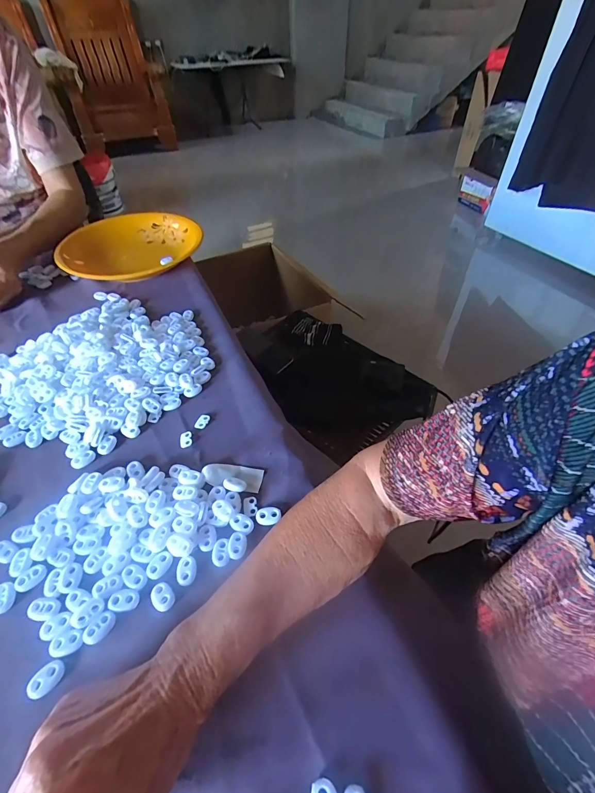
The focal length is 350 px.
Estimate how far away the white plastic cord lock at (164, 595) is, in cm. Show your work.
Endpoints: (162, 582), (162, 612)
Physical size ≈ 2.3 cm
Apparent size = 612 - 582 = 30 px
Depth = focal length × physical size / apparent size = 350 × 2.3 / 30 = 26.8 cm
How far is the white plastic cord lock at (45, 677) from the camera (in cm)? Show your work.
Endpoints: (28, 697), (63, 662)
Physical size ≈ 3.4 cm
Apparent size = √((63 - 28)² + (697 - 662)²) = 49 px
Depth = focal length × physical size / apparent size = 350 × 3.4 / 49 = 24.3 cm
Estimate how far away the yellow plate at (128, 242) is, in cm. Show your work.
Endpoints: (53, 255), (202, 240)
Physical size ≈ 26.8 cm
Apparent size = √((202 - 53)² + (255 - 240)²) = 150 px
Depth = focal length × physical size / apparent size = 350 × 26.8 / 150 = 62.5 cm
